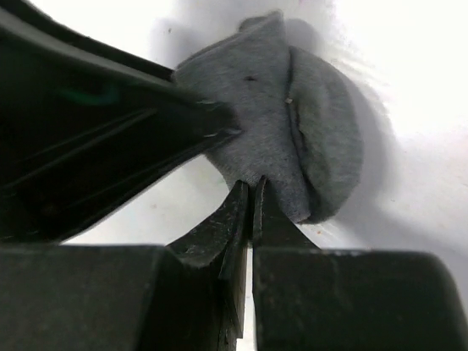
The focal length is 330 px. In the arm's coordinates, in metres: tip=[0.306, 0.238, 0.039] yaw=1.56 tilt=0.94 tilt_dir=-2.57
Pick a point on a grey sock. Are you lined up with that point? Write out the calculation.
Grey sock: at (300, 139)
Going straight down, the gripper lands at: (291, 175)
Gap right in the image ≈ 0.016 m
Gap up in the image ≈ 0.021 m
Image right, in the arm's axes = (cos(yaw), sin(yaw)) = (cos(1.56), sin(1.56)) = (0.011, 1.000)
Image up, in the arm's axes = (-sin(yaw), cos(yaw)) = (-1.000, 0.011)
Move = gap right × image right + gap up × image up = 0.016 × (0.011, 1.000) + 0.021 × (-1.000, 0.011) = (-0.021, 0.016) m
Target = tip + move = (0.306, 0.238) + (-0.021, 0.016) = (0.285, 0.254) m
Length of the move = √((-0.021)² + 0.016²) = 0.026 m
Lined up (within 0.02 m)? 0.026 ≥ 0.02, so no
